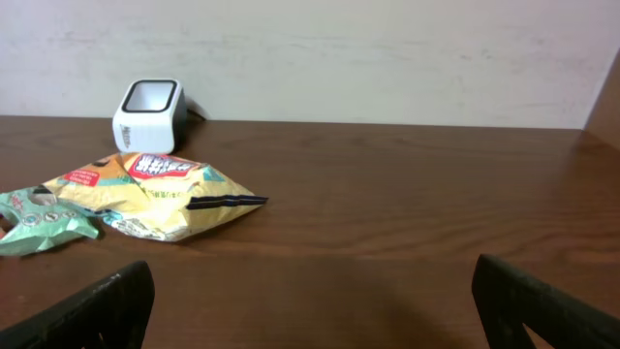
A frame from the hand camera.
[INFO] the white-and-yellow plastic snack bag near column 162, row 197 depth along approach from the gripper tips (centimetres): 21.4
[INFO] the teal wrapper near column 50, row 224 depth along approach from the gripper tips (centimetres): 18.9
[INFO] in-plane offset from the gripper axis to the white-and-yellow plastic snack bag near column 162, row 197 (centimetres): left by 15.2, down by 8.7
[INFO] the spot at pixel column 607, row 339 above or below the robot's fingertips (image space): below
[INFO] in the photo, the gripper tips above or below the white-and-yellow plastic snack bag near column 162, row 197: below
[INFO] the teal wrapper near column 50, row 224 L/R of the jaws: left
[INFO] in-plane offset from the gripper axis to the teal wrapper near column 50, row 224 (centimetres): left by 25.9, down by 10.5
